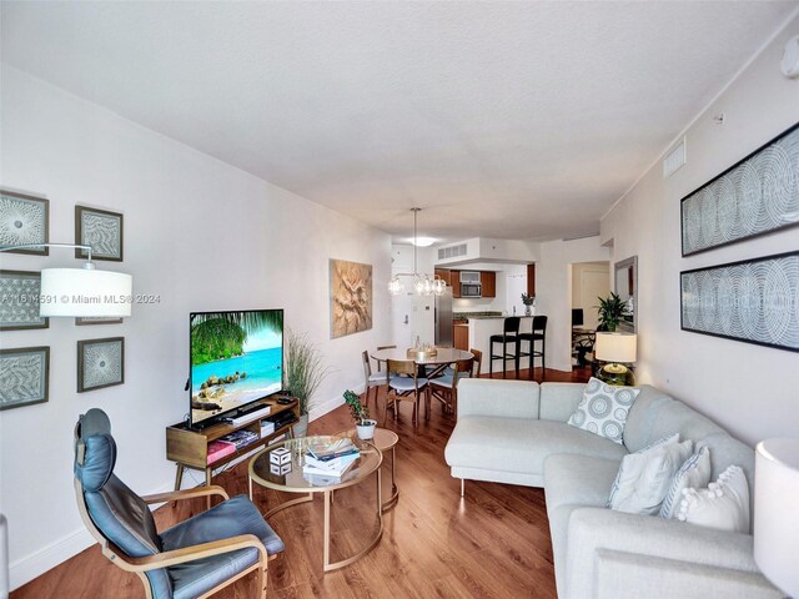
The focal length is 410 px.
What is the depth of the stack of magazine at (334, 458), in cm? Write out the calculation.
Endpoints: (303, 457), (359, 456)
Actual span ≈ 34.7 cm
Span in pixels = √((359 - 303)² + (457 - 456)²) = 56 px
Distance from the camera = focal length · actual span / span in pixels = 410 · 34.7 / 56 = 254.1 cm
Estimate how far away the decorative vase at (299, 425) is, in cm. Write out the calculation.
Endpoints: (301, 415), (298, 437)
Actual span ≈ 21.9 cm
Span in pixels = √((301 - 298)² + (437 - 415)²) = 22 px
Distance from the camera = focal length · actual span / span in pixels = 410 · 21.9 / 22 = 408.1 cm
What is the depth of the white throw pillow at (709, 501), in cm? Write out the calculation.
Endpoints: (677, 514), (750, 513)
Actual span ≈ 27.6 cm
Span in pixels = √((750 - 677)² + (514 - 513)²) = 73 px
Distance from the camera = focal length · actual span / span in pixels = 410 · 27.6 / 73 = 155.0 cm
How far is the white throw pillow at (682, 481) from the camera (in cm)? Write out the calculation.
Endpoints: (710, 451), (661, 517)
Actual span ≈ 34.3 cm
Span in pixels = √((710 - 661)² + (517 - 451)²) = 82 px
Distance from the camera = focal length · actual span / span in pixels = 410 · 34.3 / 82 = 171.5 cm
